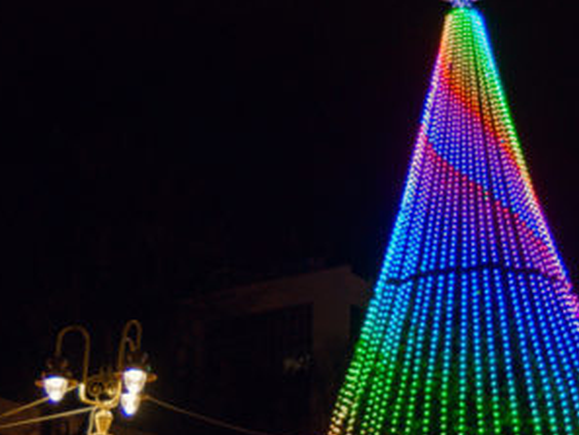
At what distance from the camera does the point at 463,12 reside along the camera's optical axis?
18557 millimetres

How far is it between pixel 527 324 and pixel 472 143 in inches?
136

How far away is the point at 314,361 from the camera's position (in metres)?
56.0

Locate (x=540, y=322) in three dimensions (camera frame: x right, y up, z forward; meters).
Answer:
(4.37, -1.82, 16.16)

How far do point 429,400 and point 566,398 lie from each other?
2279 millimetres

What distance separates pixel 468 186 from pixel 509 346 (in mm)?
2964

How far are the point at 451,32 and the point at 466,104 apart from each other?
1715mm

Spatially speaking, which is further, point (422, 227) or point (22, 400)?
point (22, 400)

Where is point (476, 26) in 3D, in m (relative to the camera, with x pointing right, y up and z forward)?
(3.64, 3.69, 18.31)

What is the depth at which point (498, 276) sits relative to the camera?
16365mm

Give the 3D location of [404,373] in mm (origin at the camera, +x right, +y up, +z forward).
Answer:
(2042, -2746, 16600)

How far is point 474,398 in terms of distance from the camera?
1698cm

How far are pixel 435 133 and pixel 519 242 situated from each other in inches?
103

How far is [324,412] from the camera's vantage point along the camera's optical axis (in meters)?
46.1

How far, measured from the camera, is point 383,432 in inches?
704

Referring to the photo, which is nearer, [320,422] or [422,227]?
[422,227]

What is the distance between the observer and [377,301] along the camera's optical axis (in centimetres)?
1734

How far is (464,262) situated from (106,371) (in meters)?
7.02

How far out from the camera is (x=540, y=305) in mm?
16340

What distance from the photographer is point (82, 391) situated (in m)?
13.3
